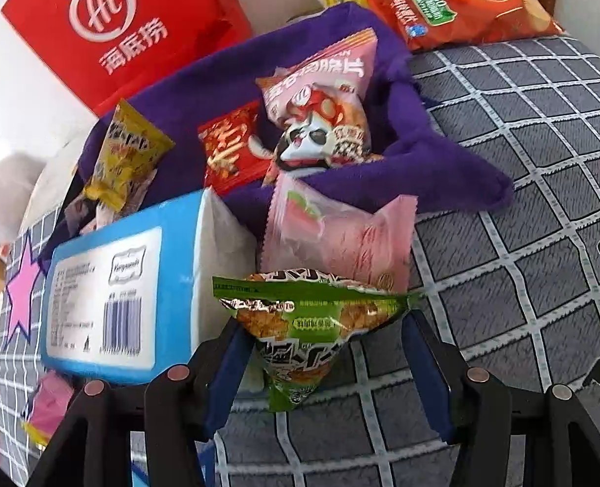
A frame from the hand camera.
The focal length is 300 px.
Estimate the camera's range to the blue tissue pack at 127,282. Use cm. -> 12.3 cm
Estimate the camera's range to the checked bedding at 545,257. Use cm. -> 11.6 cm
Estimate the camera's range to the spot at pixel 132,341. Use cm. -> 11.0 cm
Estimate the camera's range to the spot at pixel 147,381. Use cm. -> 10.3 cm
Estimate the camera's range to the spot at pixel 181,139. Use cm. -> 25.3 cm
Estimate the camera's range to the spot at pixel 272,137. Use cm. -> 19.2 cm
